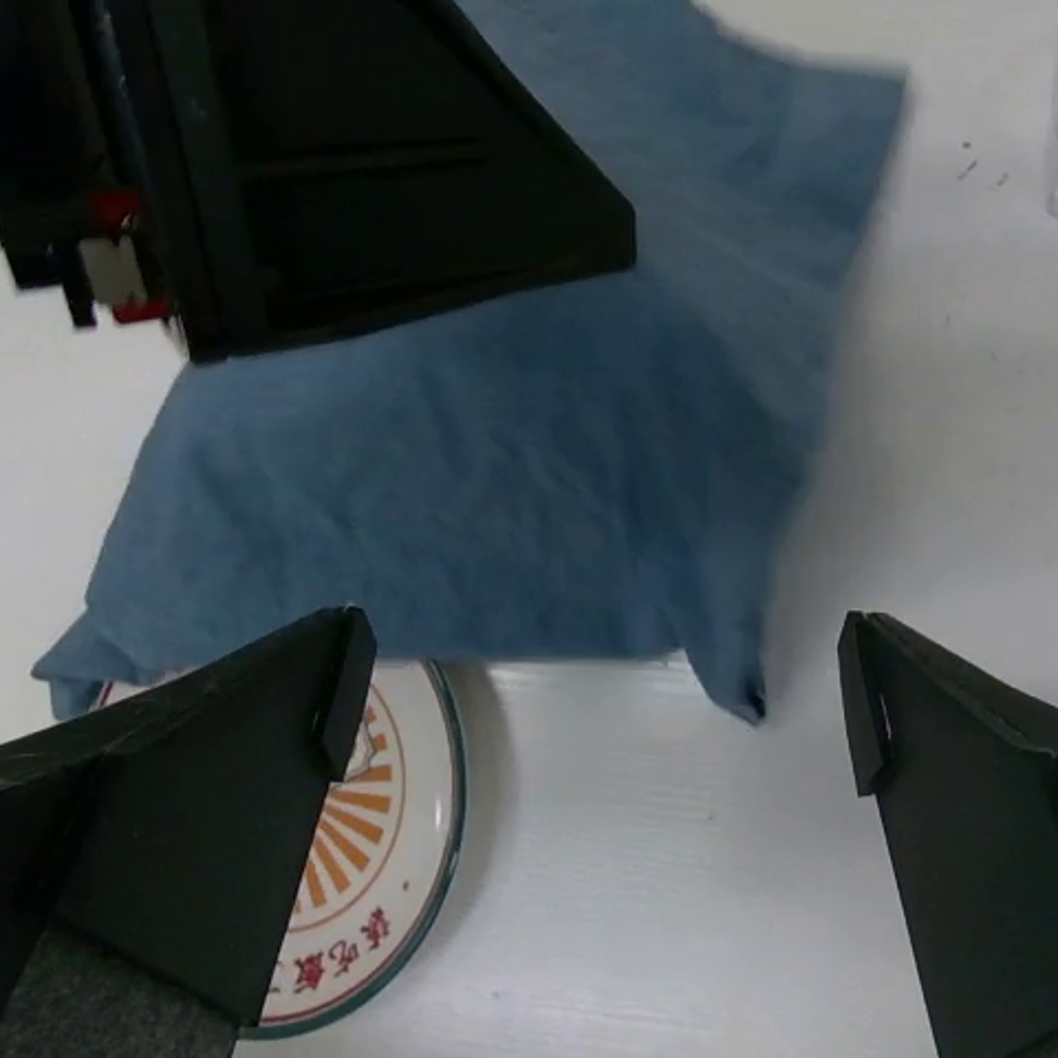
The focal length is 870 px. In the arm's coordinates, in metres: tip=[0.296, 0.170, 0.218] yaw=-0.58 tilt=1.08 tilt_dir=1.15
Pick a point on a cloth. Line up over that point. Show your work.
Cloth: at (558, 472)
Spot straight below the gripper: (771, 664)
Gap right in the picture ~ -0.087 m
Gap up in the picture ~ 0.082 m
Picture right, in the arm's axes = (cos(yaw), sin(yaw)) = (cos(-0.58), sin(-0.58)) = (0.836, -0.548)
Picture up, in the arm's axes = (-sin(yaw), cos(yaw)) = (0.548, 0.836)
Move = gap right * picture right + gap up * picture up = -0.087 * (0.836, -0.548) + 0.082 * (0.548, 0.836) = (-0.028, 0.116) m
New position = tip + move = (0.296, 0.170) + (-0.028, 0.116) = (0.268, 0.286) m
Length of the move = sqrt((-0.028)**2 + 0.116**2) = 0.119 m
Already lined up (within 0.02 m)? 0.119 >= 0.02, so no
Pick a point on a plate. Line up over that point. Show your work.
Plate: at (382, 860)
Spot straight below the gripper: (771, 664)
Gap right in the picture ~ -0.164 m
Gap up in the picture ~ -0.081 m
Picture right, in the arm's axes = (cos(yaw), sin(yaw)) = (cos(-0.58), sin(-0.58)) = (0.836, -0.548)
Picture up, in the arm's axes = (-sin(yaw), cos(yaw)) = (0.548, 0.836)
Move = gap right * picture right + gap up * picture up = -0.164 * (0.836, -0.548) + (-0.081) * (0.548, 0.836) = (-0.181, 0.022) m
New position = tip + move = (0.296, 0.170) + (-0.181, 0.022) = (0.115, 0.192) m
Length of the move = sqrt((-0.181)**2 + 0.022**2) = 0.182 m
Already lined up (within 0.02 m)? 0.182 >= 0.02, so no
